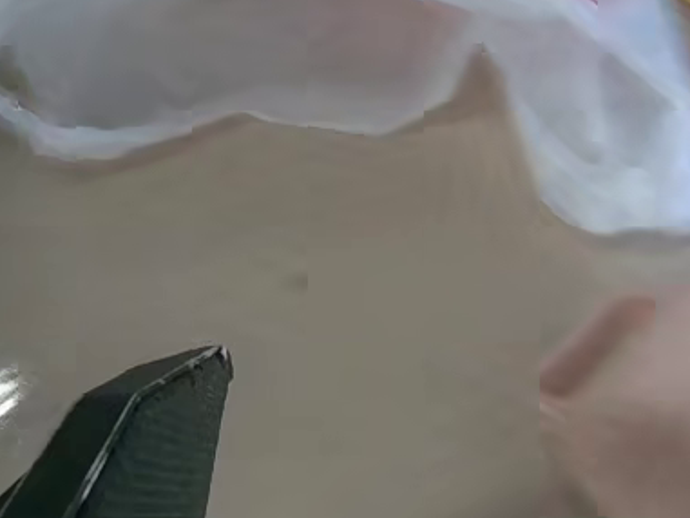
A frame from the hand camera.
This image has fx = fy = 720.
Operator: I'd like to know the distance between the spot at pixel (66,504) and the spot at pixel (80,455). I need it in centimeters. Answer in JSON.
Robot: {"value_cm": 0.6}
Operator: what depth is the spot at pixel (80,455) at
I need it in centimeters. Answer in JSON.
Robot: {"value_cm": 6.8}
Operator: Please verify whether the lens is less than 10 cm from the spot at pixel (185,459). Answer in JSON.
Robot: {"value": true}
